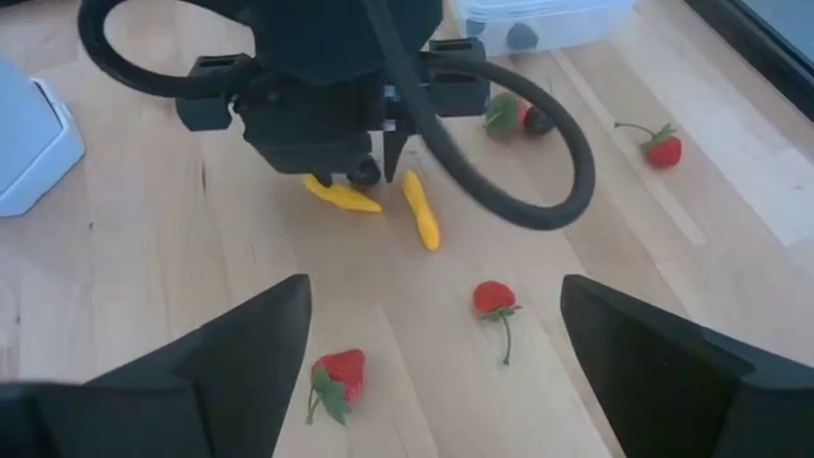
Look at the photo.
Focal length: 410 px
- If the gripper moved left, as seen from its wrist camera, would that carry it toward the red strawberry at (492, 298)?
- No.
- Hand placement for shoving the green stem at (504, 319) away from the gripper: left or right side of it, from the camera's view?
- Left.
